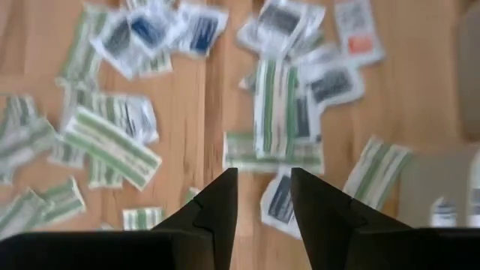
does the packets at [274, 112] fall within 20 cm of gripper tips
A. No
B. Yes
B
